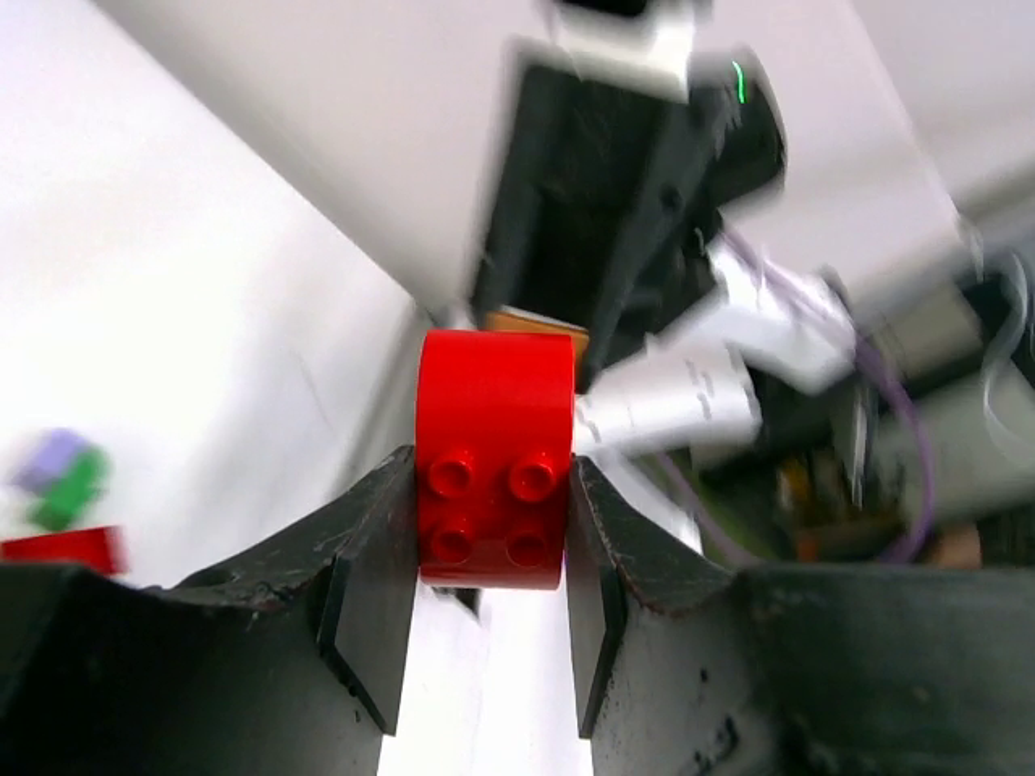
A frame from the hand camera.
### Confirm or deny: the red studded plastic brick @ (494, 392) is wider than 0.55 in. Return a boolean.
true

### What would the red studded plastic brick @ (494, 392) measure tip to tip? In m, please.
0.054 m

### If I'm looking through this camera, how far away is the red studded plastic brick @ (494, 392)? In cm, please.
12.8 cm

